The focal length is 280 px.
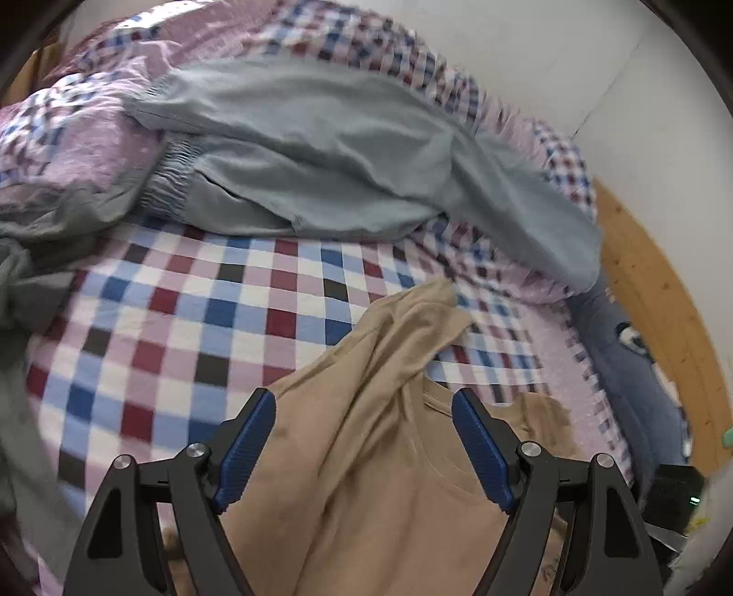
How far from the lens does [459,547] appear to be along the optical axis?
161 millimetres

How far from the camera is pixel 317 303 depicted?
250 mm

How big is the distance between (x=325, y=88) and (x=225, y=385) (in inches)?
17.15

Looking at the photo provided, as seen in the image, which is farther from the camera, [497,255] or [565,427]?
[497,255]

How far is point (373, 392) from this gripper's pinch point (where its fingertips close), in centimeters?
7.1

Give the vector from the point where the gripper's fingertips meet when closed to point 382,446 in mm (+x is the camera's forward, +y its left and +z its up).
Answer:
(60, -16, -59)

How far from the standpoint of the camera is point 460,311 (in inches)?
13.12

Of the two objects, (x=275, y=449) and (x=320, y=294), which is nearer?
(x=275, y=449)

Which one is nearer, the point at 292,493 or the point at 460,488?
the point at 292,493

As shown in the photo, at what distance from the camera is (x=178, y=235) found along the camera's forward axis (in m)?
0.228

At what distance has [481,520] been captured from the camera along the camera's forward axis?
0.582ft

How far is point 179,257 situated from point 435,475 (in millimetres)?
289

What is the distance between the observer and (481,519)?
0.178m

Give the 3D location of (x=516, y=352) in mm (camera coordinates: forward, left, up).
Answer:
(376, -232, -51)

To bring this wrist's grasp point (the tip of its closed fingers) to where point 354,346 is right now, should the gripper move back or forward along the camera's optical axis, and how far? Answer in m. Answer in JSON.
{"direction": "forward", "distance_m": 0.090}

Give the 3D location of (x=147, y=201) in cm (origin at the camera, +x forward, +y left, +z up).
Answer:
(20.3, 21.2, 11.7)

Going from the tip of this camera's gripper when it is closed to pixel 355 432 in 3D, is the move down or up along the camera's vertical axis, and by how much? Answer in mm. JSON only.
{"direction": "down", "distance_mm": 42}

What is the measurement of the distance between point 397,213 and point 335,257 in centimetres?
13.4

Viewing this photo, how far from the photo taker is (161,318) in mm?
175

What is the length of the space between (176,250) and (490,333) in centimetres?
39.6

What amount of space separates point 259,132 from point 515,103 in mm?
1135

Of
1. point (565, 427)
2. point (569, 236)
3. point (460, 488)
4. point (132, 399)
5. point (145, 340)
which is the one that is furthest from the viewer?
point (569, 236)

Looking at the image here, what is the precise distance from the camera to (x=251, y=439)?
86 mm

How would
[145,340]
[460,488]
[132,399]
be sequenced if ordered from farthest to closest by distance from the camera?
1. [460,488]
2. [145,340]
3. [132,399]

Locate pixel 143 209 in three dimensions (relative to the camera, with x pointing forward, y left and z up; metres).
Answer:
(0.209, 0.223, 0.111)

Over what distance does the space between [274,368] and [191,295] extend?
9.2 centimetres

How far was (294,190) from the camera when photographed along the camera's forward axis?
0.301 meters
